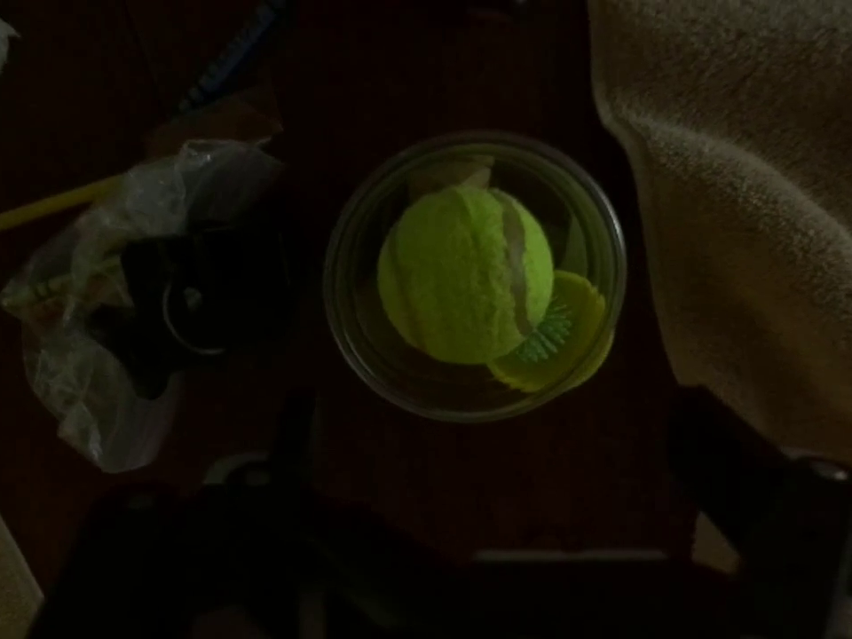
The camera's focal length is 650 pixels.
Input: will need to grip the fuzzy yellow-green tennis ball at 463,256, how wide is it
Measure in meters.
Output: 0.048 metres
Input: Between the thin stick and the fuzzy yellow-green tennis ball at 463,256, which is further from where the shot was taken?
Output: the thin stick
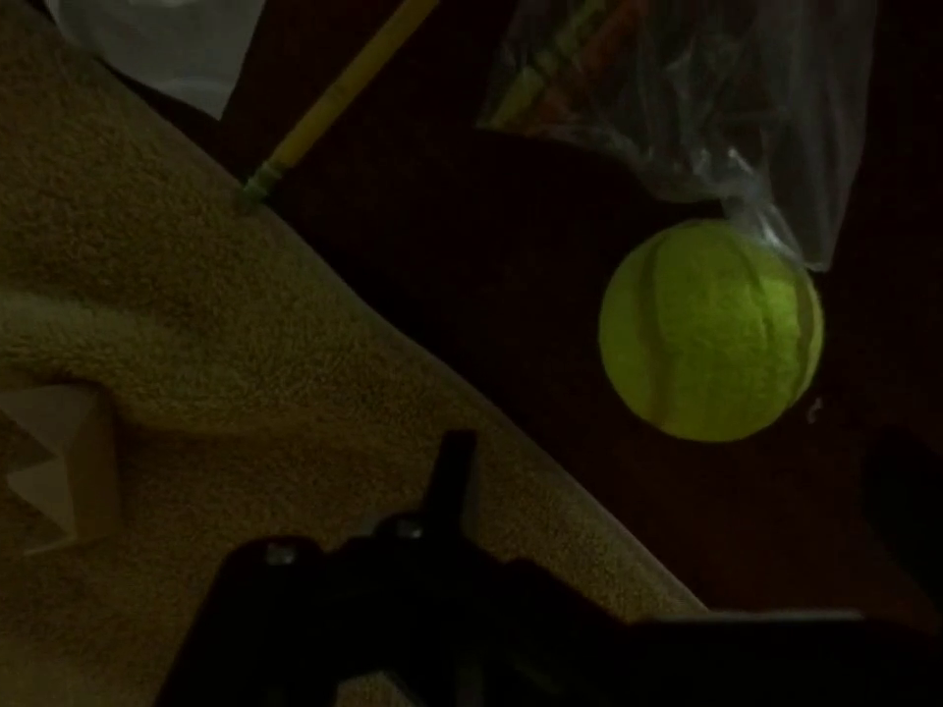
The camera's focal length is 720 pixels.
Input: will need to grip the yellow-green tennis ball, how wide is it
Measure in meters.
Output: 0.060 metres
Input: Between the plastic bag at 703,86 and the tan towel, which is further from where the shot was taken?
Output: the tan towel
